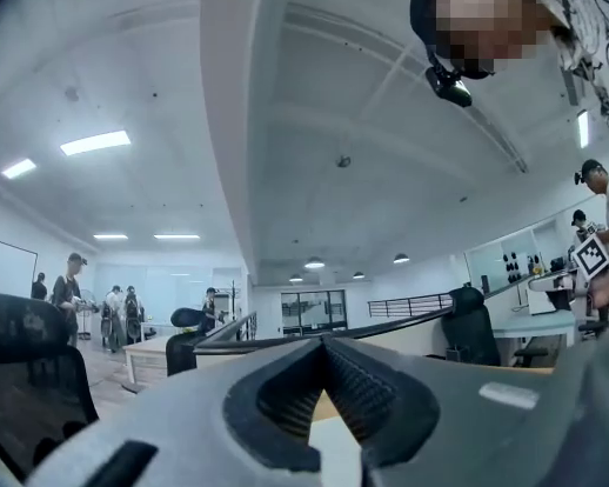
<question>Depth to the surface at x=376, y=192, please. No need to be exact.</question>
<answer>Maybe 3.86 m.</answer>
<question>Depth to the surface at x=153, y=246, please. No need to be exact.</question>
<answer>Maybe 4.44 m.</answer>
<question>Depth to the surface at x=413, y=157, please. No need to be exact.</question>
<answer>Maybe 2.83 m.</answer>
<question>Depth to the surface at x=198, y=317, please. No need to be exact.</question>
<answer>Maybe 1.05 m.</answer>
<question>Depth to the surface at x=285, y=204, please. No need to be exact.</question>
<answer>Maybe 4.17 m.</answer>
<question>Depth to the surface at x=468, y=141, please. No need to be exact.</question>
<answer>Maybe 2.24 m.</answer>
